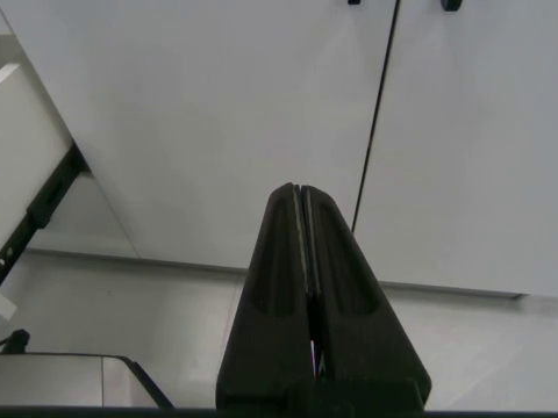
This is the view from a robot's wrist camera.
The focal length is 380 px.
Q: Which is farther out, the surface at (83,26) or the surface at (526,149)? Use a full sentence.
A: Between the surface at (83,26) and the surface at (526,149), the greater distance from the camera belongs to the surface at (526,149).
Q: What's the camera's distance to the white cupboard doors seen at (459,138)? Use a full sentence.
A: The white cupboard doors seen at (459,138) lies at roughly 44.3 centimetres from the camera.
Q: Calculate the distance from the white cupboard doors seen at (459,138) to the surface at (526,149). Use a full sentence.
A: The 3D distance between the white cupboard doors seen at (459,138) and the surface at (526,149) comes to 7.8 centimetres.
